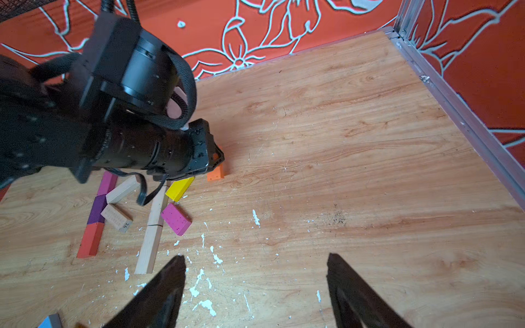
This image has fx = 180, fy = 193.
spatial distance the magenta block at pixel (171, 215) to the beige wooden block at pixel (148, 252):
6.9cm
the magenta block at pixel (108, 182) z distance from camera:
43.9cm
